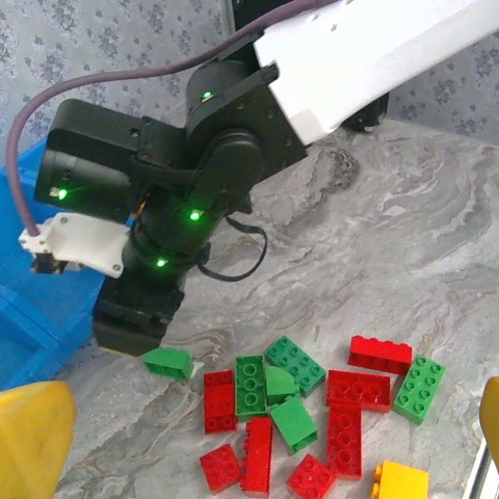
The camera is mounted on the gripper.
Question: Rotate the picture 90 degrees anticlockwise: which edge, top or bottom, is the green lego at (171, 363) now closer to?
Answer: Bottom

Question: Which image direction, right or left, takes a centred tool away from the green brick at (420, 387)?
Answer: Left

